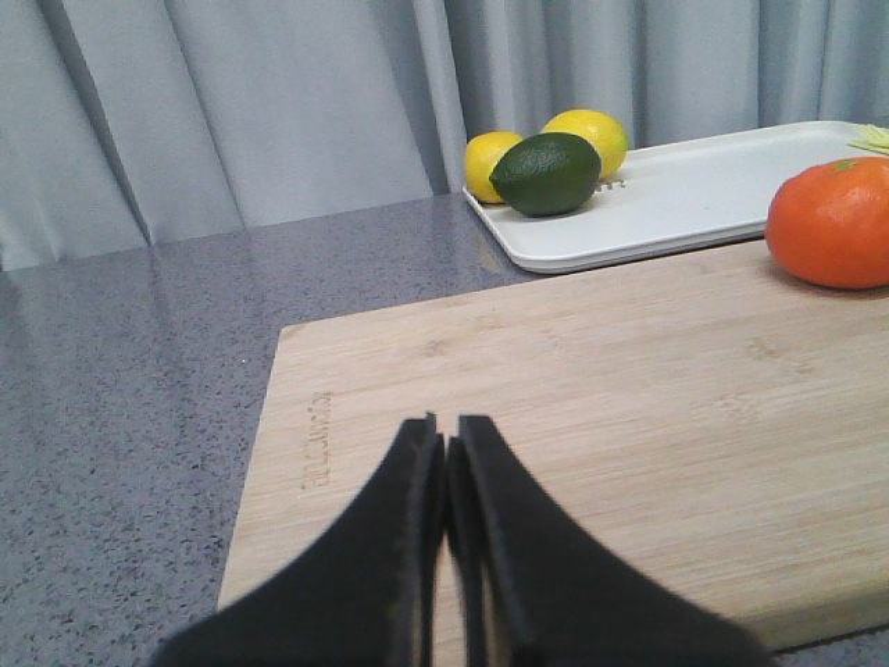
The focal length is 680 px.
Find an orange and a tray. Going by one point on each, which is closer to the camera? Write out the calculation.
Orange: pixel (828, 211), depth ≈ 30.7 cm
Tray: pixel (699, 193), depth ≈ 54.7 cm
Comparison: 30.7 < 54.7
Closer: orange
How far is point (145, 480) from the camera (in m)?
0.287
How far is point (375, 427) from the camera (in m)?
0.266
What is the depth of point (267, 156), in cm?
65.6
